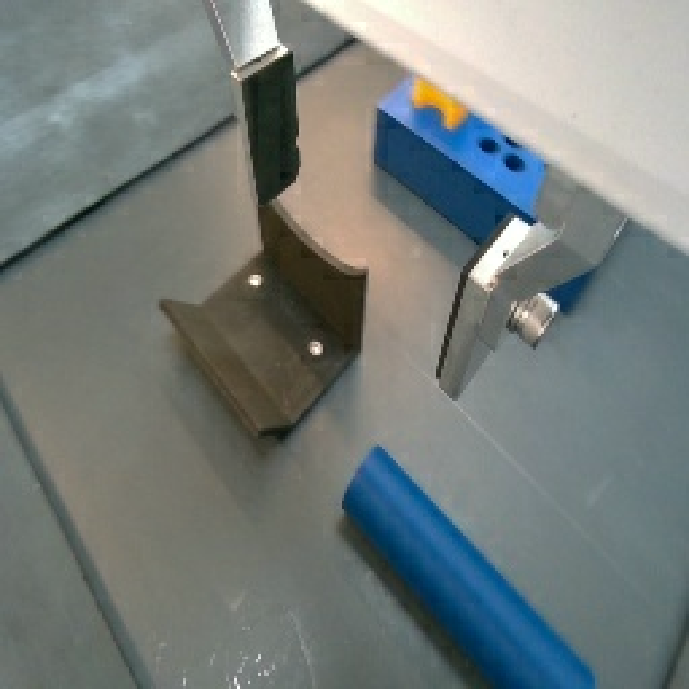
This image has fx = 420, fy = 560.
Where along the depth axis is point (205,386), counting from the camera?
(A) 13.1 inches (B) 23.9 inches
A

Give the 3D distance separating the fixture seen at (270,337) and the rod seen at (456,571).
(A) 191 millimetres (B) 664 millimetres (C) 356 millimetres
A

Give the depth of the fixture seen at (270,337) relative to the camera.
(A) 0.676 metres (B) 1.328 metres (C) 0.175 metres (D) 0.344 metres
D

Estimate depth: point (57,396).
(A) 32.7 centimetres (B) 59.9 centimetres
A

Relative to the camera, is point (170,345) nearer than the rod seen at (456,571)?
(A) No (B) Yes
A

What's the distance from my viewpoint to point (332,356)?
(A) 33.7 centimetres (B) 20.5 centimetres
A

